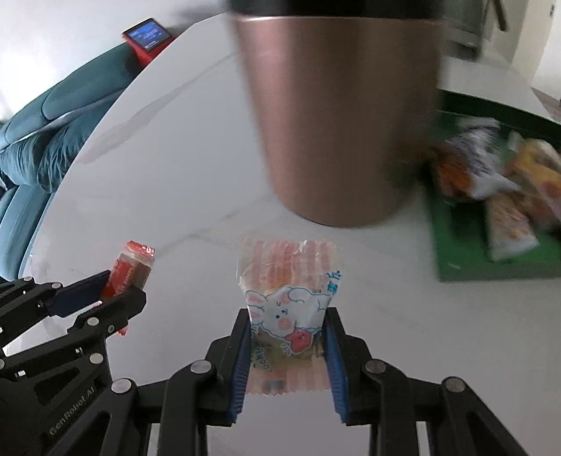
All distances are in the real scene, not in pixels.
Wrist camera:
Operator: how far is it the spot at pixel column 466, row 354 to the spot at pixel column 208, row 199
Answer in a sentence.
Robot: It comes to 0.256 meters.
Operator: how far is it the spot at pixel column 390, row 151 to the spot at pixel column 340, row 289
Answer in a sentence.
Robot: It comes to 0.102 meters.
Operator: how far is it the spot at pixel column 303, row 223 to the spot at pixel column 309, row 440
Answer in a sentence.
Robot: It comes to 0.166 meters.
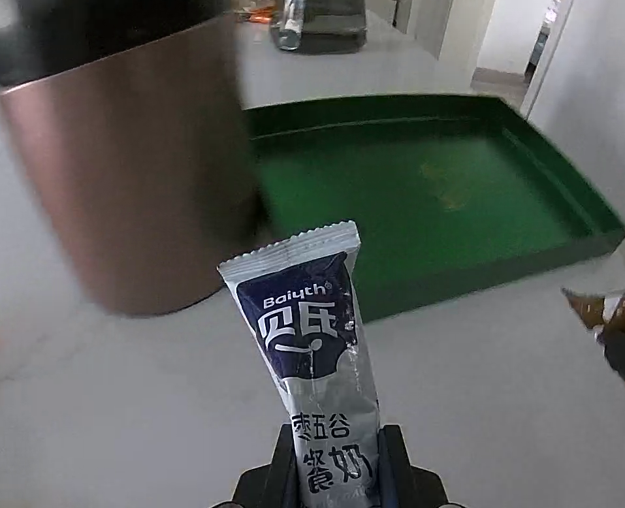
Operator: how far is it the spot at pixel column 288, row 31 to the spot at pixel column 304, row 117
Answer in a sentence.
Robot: It comes to 0.218 meters.
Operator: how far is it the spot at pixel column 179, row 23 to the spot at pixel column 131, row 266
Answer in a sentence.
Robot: It comes to 0.127 meters.
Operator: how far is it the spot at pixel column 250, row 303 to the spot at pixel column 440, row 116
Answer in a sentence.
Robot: It comes to 0.352 meters.
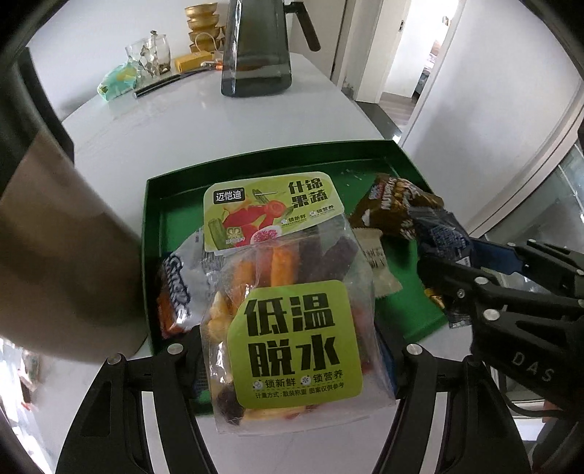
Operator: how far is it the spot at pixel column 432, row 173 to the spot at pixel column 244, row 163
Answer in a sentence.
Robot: It comes to 1.374 meters.
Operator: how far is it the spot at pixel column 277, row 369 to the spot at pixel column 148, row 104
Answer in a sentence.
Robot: It comes to 0.476 meters.
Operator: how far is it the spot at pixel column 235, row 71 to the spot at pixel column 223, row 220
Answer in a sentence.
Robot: It comes to 0.302 meters.
